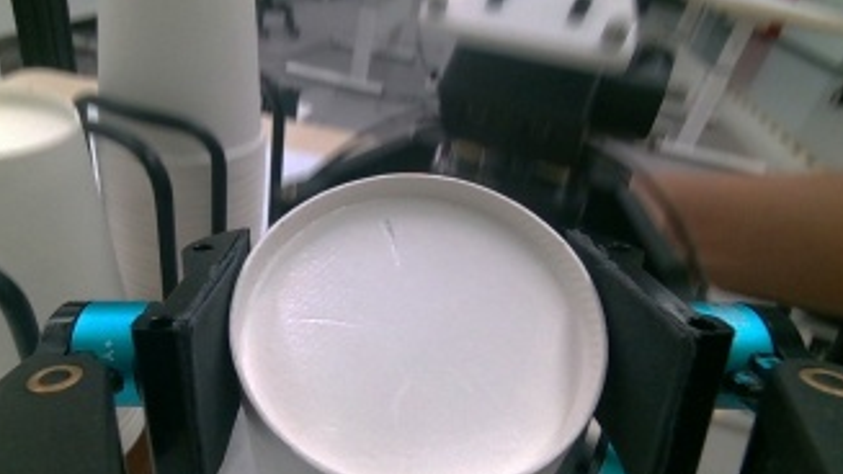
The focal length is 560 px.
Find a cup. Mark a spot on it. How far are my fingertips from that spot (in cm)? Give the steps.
Where the fingertips would meet: pixel (403, 302), depth ≈ 11.4 cm
Cup: pixel (408, 343), depth ≈ 8.6 cm
Forward = object depth - fingertip depth = 8.6 - 11.4 = -2.8 cm
Right of the fingertips ≈ -0.2 cm
Down from the fingertips ≈ 0.5 cm
Straight-line distance = √(forward² + right² + down²) = √((-2.8)² + (-0.2)² + 0.5²) = 2.9 cm
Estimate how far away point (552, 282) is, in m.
0.092
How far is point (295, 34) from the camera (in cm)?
330.1
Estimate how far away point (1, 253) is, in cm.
15.6
